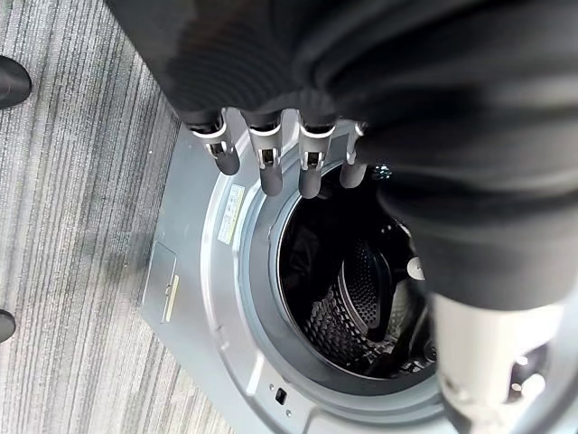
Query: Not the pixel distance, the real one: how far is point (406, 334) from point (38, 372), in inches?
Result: approximately 27.0 in
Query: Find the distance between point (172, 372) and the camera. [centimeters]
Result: approximately 63.0 cm
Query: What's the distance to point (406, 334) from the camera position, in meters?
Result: approximately 0.601 m
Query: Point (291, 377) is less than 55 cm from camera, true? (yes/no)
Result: yes
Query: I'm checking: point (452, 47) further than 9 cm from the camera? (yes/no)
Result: no
